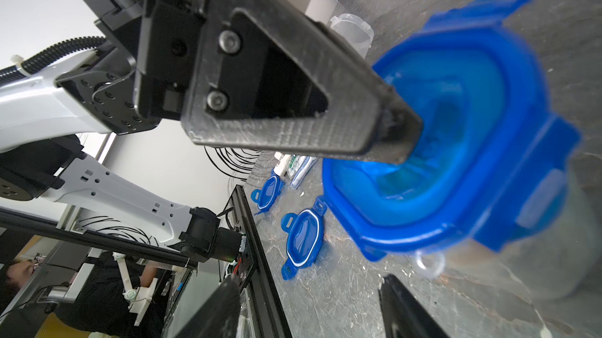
Measured from the fingertips in the gripper frame, the blue lid at (479, 183) lies 5 centimetres to the right, 5 centimetres up and 1 centimetre back.
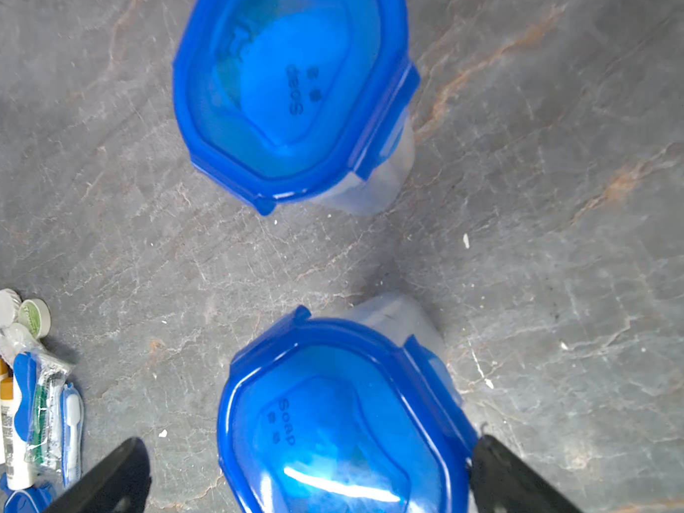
Measured from the fingertips in the gripper frame, the blue lid at (298, 77) lies 0 centimetres to the left, 9 centimetres up and 6 centimetres forward.
